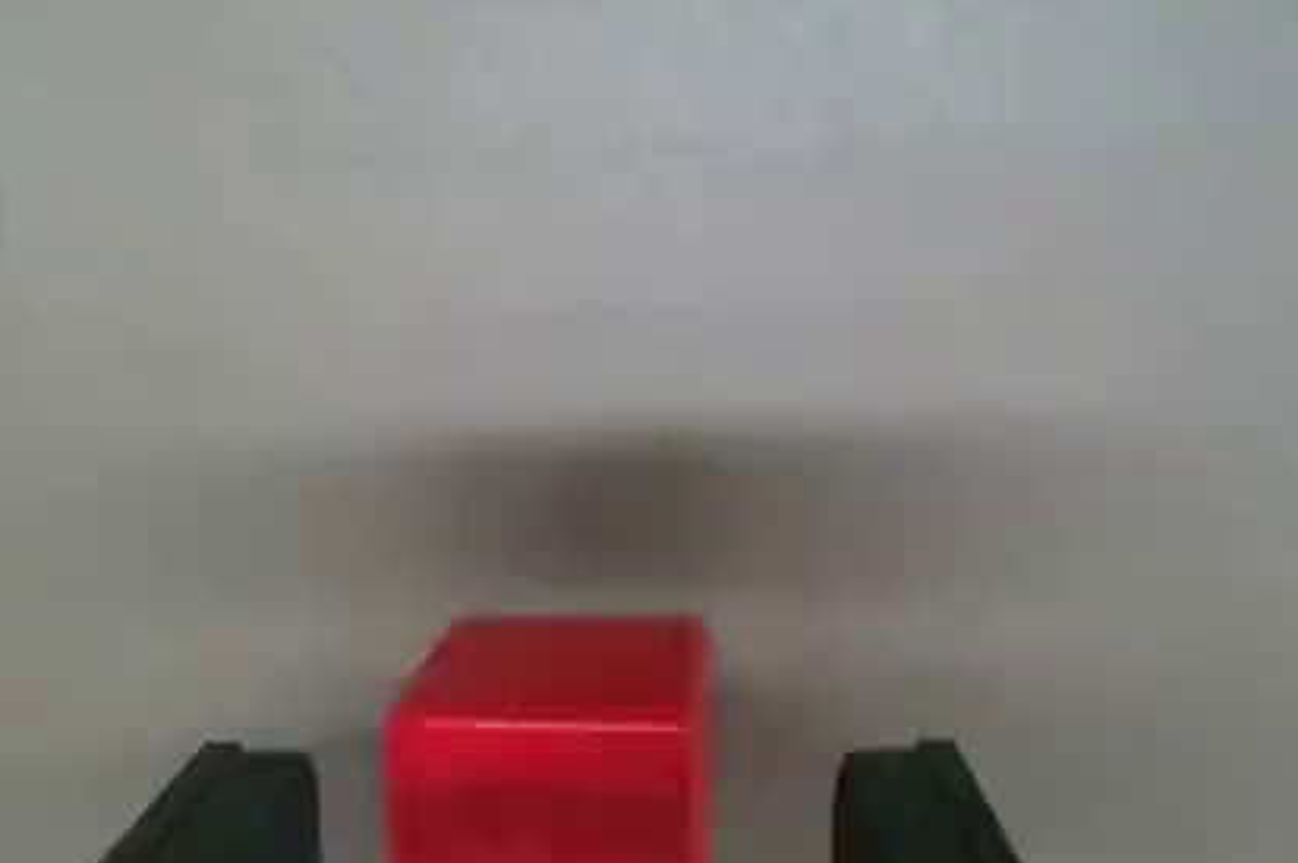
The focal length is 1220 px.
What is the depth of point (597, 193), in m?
0.221
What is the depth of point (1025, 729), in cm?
22.8
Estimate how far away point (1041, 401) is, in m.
0.222
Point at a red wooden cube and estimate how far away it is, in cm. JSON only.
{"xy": [549, 814], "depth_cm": 18.0}
